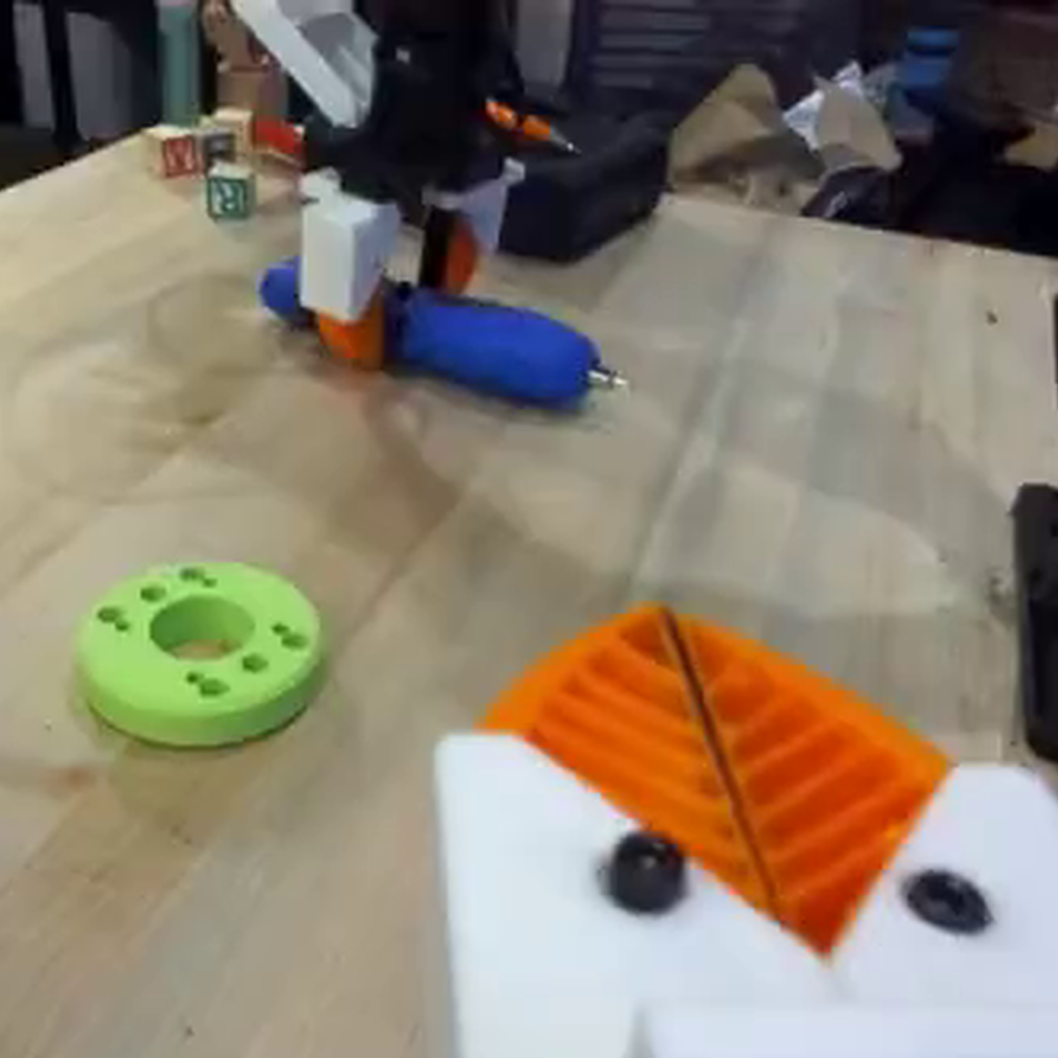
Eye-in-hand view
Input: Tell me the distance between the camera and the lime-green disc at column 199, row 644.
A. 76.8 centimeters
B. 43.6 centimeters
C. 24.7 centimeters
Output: B. 43.6 centimeters
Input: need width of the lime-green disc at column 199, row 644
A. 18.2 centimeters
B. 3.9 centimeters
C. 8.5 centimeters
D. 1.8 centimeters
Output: C. 8.5 centimeters
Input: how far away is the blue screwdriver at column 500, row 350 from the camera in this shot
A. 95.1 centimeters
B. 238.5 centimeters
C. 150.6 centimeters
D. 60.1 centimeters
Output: D. 60.1 centimeters
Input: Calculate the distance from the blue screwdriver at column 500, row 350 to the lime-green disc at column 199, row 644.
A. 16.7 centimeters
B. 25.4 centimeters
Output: B. 25.4 centimeters
